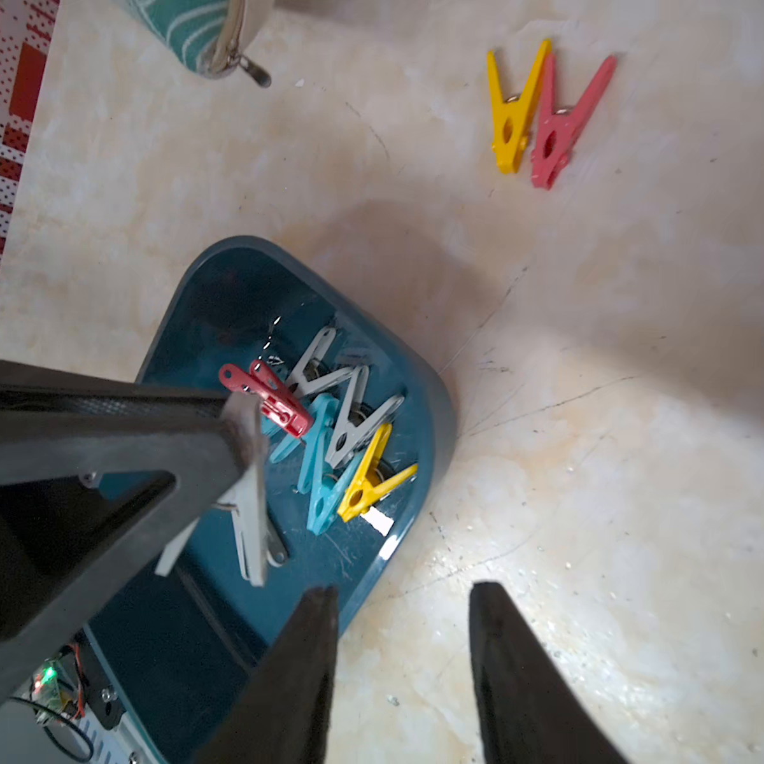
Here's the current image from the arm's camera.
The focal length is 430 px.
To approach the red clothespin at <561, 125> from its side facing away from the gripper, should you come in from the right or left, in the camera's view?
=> right
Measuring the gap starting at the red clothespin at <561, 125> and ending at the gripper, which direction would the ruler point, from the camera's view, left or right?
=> left
